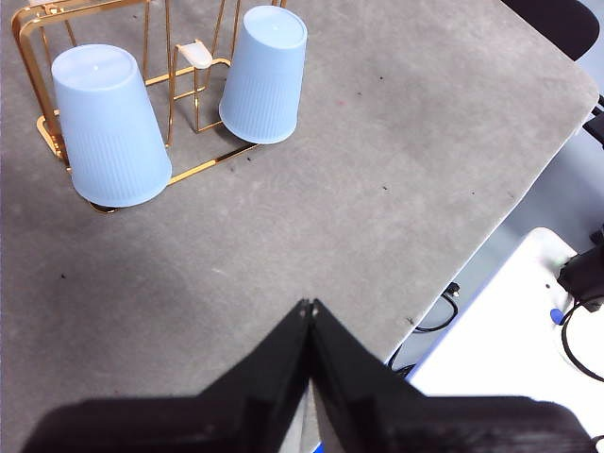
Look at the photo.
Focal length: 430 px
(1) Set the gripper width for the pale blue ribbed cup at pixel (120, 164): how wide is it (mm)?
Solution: Around 68 mm.
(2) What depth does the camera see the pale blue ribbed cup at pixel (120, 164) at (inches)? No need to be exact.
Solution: Around 13 in.
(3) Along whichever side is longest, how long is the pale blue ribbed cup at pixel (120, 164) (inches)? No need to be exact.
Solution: Around 5 in.
